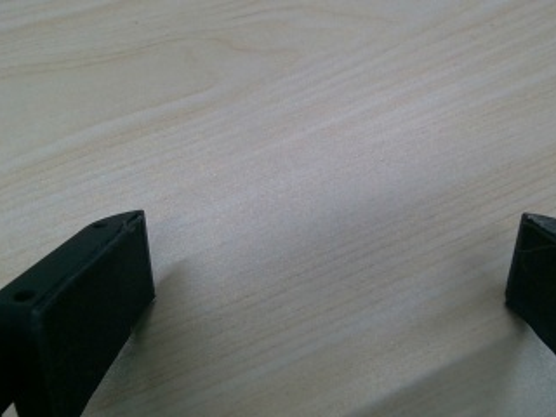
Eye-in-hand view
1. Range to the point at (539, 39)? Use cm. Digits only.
13.7
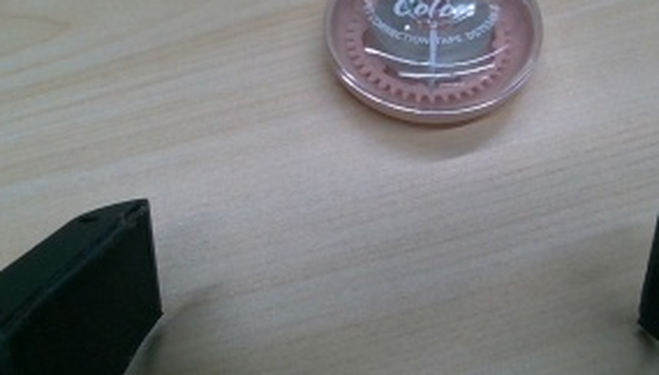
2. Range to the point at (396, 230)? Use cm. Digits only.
10.7
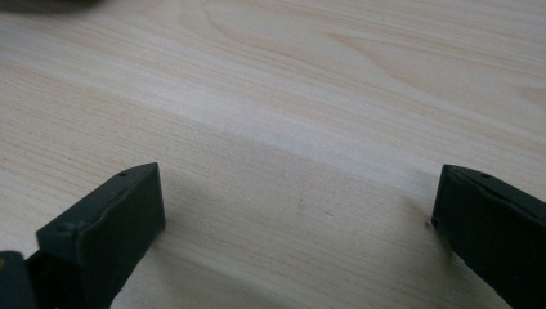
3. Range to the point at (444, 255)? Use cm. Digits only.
9.5
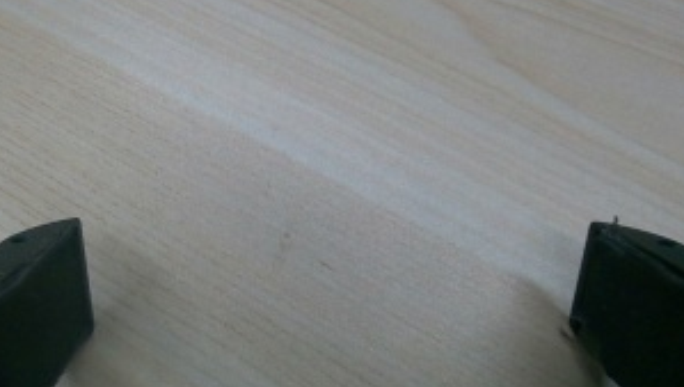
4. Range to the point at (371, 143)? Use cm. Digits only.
12.1
